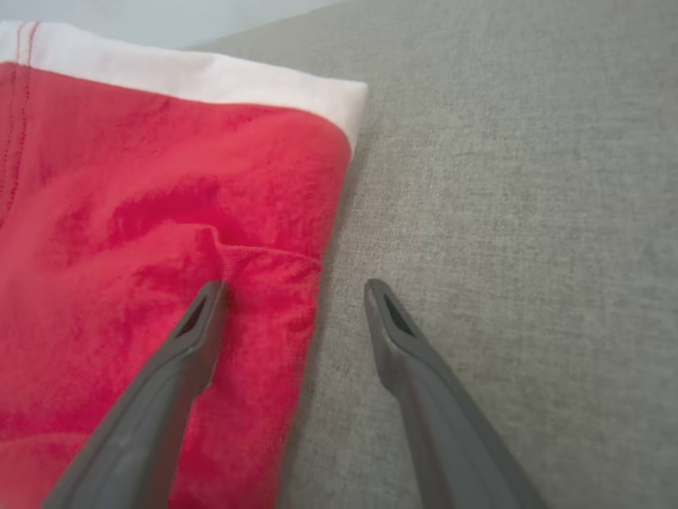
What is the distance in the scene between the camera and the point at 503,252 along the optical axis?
0.302 ft

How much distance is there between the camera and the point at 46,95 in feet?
0.375

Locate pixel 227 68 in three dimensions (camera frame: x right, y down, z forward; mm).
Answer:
(-38, -63, 114)

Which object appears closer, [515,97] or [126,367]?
[126,367]

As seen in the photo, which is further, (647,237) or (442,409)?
(647,237)

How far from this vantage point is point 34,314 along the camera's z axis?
0.100 m

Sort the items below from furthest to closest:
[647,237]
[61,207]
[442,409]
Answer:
[61,207] > [647,237] > [442,409]

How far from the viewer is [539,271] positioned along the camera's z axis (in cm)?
8.8

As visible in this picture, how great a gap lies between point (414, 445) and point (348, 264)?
0.048 m

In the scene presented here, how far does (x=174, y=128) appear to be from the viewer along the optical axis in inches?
4.47

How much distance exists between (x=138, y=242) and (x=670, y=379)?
0.135 meters

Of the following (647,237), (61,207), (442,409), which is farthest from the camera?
(61,207)

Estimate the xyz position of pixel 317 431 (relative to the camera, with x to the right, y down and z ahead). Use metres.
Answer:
(-0.005, 0.042, 0.083)

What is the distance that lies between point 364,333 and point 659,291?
0.065m

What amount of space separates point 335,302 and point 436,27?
134mm

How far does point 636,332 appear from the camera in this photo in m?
0.077

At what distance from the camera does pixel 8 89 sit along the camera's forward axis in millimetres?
113

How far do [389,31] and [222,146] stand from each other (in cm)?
10.8

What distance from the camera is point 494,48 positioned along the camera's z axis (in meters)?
0.136

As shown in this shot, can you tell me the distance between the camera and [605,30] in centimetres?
12.8

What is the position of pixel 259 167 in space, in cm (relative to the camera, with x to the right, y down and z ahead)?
(-2.3, -2.5, 10.1)

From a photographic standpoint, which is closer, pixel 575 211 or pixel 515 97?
pixel 575 211

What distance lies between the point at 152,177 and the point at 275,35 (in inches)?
5.45
